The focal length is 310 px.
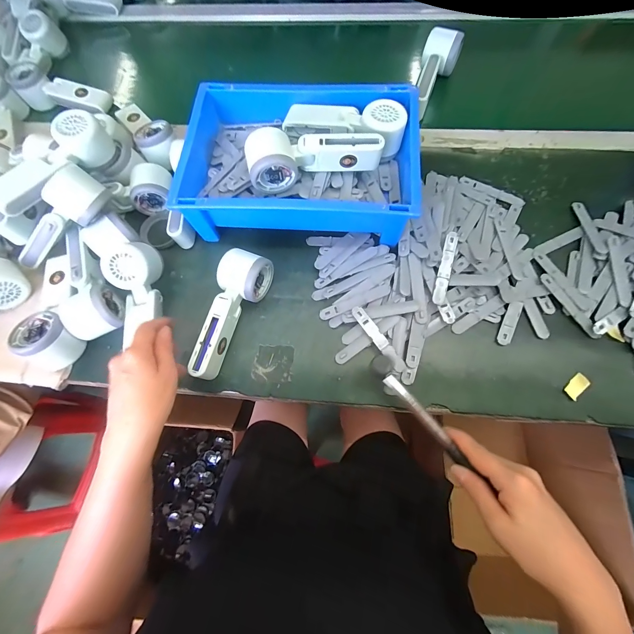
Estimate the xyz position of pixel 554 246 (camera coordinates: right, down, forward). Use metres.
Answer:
(0.323, -0.096, 0.416)

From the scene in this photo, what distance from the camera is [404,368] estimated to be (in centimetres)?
37.0

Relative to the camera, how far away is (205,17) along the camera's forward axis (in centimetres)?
70.9

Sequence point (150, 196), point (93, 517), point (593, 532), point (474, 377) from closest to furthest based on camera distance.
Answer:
point (93, 517) < point (474, 377) < point (150, 196) < point (593, 532)

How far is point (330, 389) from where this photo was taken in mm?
377

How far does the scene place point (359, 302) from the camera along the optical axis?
0.399 meters

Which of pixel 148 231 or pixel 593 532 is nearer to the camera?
pixel 148 231

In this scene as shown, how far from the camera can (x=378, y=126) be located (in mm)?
397

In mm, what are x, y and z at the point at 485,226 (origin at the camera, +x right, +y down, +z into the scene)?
(232, -124, 420)

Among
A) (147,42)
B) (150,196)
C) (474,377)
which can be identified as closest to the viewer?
(474,377)

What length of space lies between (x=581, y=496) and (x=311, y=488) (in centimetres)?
52.2

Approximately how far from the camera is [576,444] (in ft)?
1.910

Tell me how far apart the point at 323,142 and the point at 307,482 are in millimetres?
458

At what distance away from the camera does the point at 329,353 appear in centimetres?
38.9

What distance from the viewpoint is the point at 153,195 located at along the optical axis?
444 mm

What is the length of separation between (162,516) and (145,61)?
46.34 inches

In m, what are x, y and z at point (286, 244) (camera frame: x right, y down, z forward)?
(-0.046, -0.107, 0.451)

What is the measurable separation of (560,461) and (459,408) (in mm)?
460

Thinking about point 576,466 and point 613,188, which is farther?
point 576,466

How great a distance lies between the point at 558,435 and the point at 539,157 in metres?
0.532

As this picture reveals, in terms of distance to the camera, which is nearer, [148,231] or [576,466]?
[148,231]

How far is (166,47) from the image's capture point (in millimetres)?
734

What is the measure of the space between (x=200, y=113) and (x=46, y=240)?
0.269 meters
